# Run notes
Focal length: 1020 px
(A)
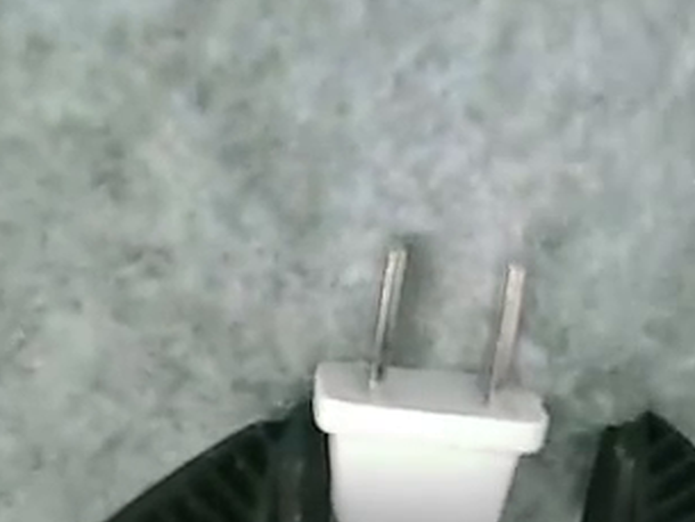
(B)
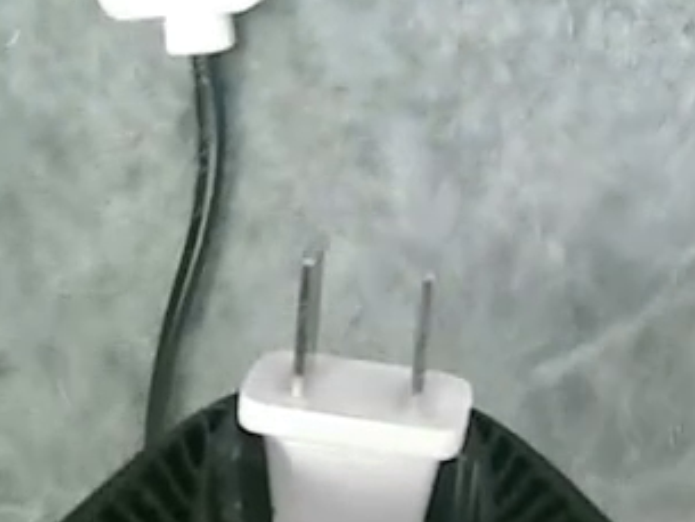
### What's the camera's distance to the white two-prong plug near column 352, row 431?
Somewhere near 114 millimeters.

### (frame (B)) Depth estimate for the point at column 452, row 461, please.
I'd estimate 117 millimeters.

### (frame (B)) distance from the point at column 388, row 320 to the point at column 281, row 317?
Just about 23 millimeters.

